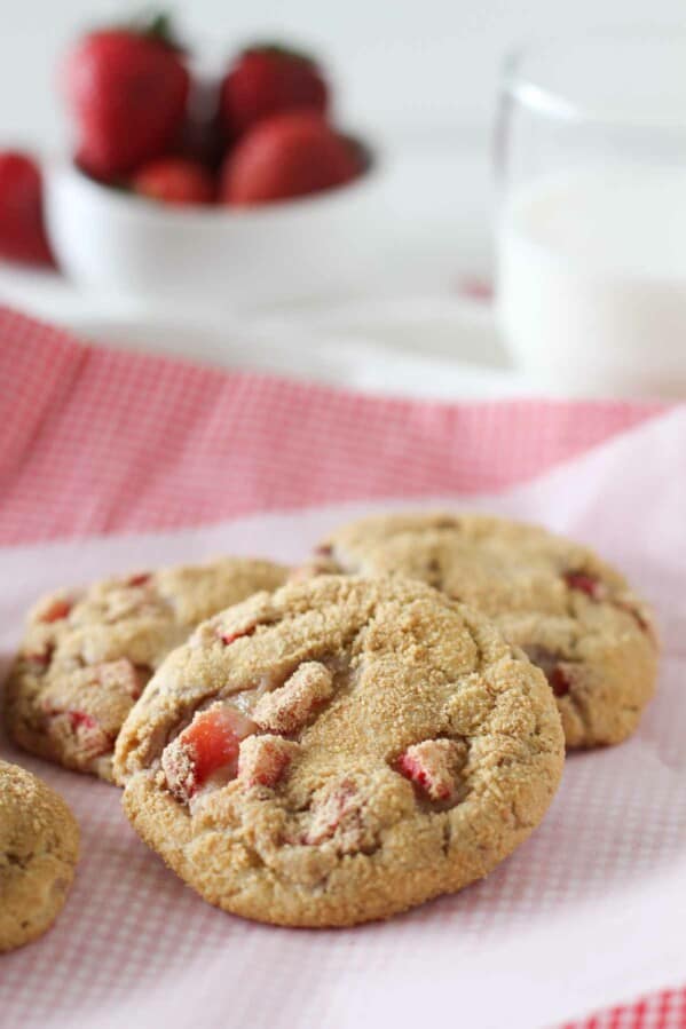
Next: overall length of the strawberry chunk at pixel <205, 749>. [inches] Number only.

0.8

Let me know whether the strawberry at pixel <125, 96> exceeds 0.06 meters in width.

no

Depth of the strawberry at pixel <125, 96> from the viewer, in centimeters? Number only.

64.8

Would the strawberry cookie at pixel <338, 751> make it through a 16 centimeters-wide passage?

yes

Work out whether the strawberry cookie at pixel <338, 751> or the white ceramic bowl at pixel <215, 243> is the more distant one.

white ceramic bowl

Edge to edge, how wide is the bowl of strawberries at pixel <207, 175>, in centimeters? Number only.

9.0

